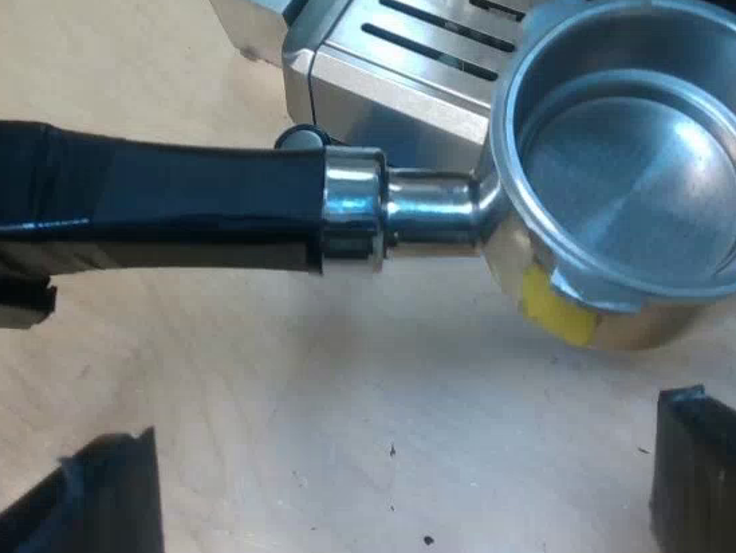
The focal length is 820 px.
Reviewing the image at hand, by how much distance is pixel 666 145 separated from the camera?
16.6 centimetres

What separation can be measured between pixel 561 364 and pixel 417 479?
3.07 inches

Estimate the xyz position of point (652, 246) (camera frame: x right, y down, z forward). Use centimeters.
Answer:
(5.6, -0.6, 16.0)

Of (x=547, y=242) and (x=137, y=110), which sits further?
(x=137, y=110)

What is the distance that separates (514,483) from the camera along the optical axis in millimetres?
332

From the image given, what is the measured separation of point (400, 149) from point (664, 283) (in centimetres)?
24.9

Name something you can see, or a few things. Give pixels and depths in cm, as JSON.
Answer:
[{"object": "metal holder", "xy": [393, 206], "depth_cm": 16.0}, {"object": "basket", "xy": [641, 177], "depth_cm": 16.5}]

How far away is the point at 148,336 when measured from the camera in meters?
0.39

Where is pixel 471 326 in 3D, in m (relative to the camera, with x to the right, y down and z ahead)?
(0.046, 0.022, 0.361)

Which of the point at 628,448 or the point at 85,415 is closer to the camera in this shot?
the point at 628,448

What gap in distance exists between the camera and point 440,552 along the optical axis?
0.33 m

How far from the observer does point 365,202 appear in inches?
6.18

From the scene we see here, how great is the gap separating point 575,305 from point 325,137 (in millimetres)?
209

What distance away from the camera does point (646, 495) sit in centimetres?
32.1

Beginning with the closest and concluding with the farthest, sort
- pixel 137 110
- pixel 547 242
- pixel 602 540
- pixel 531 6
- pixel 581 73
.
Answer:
pixel 547 242 < pixel 581 73 < pixel 602 540 < pixel 531 6 < pixel 137 110

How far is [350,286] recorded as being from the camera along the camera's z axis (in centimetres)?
38.0

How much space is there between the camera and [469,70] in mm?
350

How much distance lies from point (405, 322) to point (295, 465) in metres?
0.08
